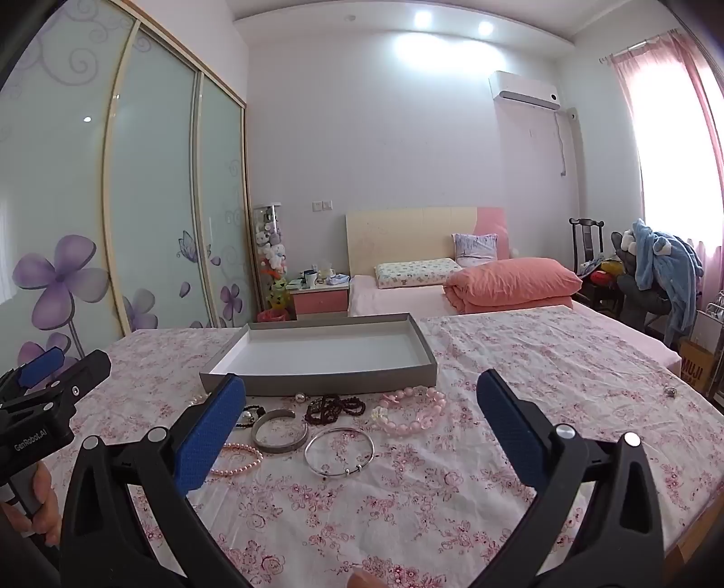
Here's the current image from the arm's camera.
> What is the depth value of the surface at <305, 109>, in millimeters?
2121 millimeters
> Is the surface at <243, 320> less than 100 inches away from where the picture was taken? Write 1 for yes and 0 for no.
1
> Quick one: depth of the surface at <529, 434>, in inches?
2.4 inches
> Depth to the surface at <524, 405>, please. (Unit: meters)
0.071 meters
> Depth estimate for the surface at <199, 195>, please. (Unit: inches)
58.5 inches
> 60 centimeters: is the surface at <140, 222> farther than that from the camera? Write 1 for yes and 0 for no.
1
